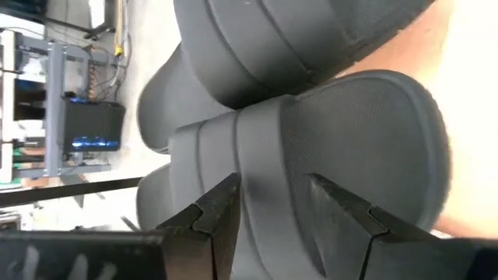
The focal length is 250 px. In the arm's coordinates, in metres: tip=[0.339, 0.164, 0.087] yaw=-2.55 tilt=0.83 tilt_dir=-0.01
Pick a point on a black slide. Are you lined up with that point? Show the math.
Black slide: at (327, 148)
Spot straight below the gripper: (275, 186)
Gap right in the image: about 0.017 m
Gap up in the image: about 0.016 m
Image right, in the arm's axes = (cos(yaw), sin(yaw)) = (cos(-2.55), sin(-2.55)) = (-0.830, -0.558)
Image up, in the arm's axes = (-sin(yaw), cos(yaw)) = (0.558, -0.830)
Move = gap right * image right + gap up * image up = 0.017 * (-0.830, -0.558) + 0.016 * (0.558, -0.830) = (-0.005, -0.023) m
New position = tip + move = (0.339, 0.164) + (-0.005, -0.023) = (0.334, 0.141) m
Length of the move = sqrt((-0.005)^2 + (-0.023)^2) = 0.024 m
Lined up (within 0.02 m)? 0.024 >= 0.02, so no
